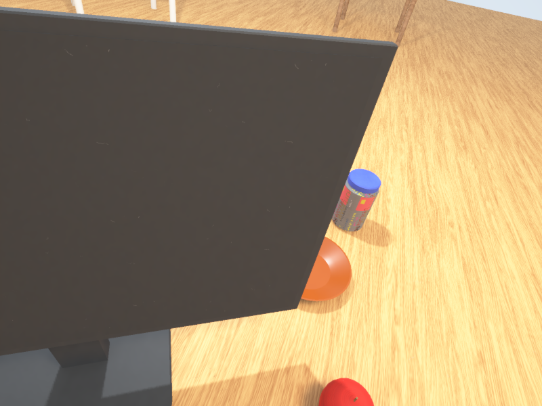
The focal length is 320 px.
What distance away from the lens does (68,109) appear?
19.8 centimetres

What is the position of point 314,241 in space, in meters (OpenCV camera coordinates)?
(0.047, 0.042, 0.354)

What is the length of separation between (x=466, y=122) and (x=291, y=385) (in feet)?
3.966

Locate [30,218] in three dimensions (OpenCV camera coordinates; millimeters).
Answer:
(-182, 12, 245)

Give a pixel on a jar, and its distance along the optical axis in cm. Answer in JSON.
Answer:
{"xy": [356, 199], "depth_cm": 64.9}

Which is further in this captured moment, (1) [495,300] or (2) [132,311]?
(1) [495,300]

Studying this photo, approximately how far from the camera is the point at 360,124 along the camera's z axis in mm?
260

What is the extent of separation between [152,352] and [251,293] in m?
0.188

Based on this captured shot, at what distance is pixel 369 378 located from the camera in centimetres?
48.9

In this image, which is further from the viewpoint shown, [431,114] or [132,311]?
[431,114]

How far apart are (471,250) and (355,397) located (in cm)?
49.2

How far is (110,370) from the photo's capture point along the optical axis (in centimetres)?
43.7

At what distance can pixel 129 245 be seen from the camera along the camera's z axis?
0.291 meters

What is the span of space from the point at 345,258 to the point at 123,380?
0.413 m

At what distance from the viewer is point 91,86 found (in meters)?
0.192

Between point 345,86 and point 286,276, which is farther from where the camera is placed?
point 286,276

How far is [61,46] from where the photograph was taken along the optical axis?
17.5 cm

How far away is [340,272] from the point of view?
61.2 cm
